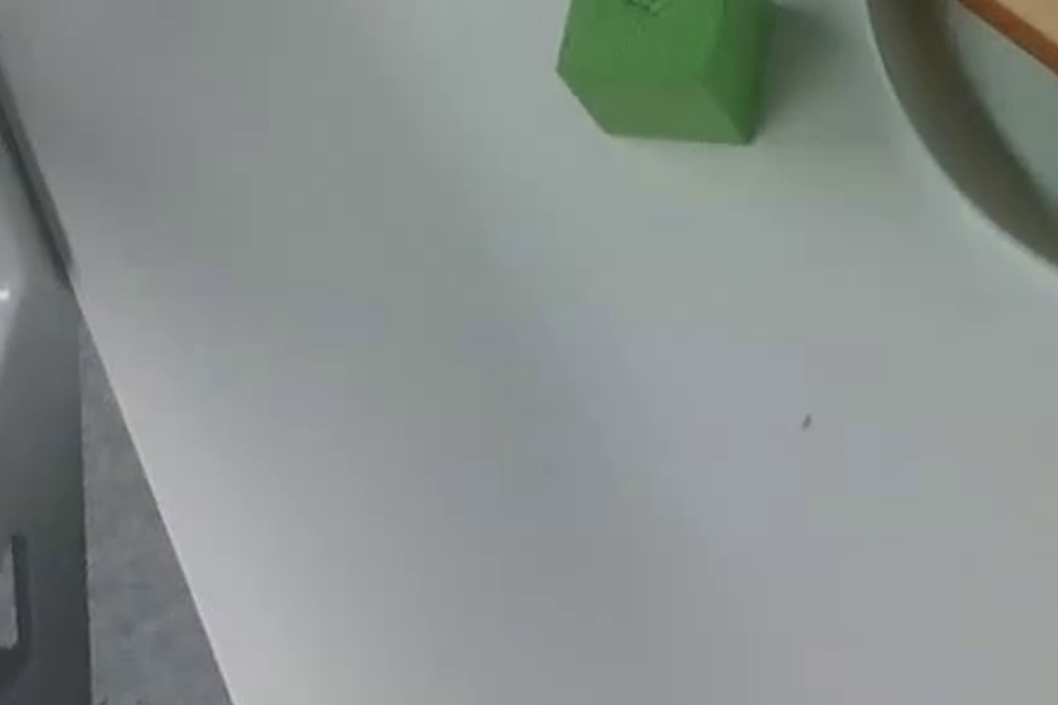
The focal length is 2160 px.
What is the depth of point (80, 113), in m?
0.515
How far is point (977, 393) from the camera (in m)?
0.440
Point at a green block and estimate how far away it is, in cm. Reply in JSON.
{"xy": [665, 22], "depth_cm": 44.8}
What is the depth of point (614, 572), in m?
0.444
